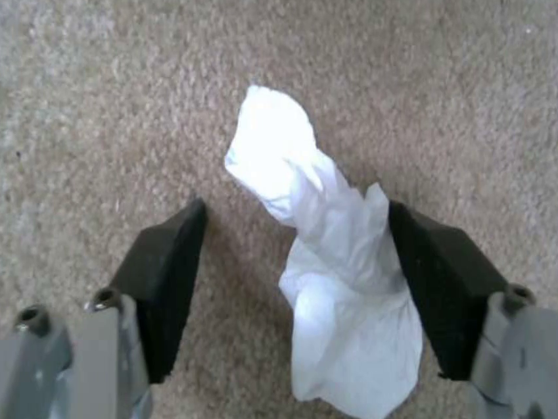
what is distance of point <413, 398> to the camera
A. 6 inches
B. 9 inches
A
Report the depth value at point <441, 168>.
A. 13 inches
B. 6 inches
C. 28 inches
B
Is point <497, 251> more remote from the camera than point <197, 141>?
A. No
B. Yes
B
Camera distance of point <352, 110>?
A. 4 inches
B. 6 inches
B
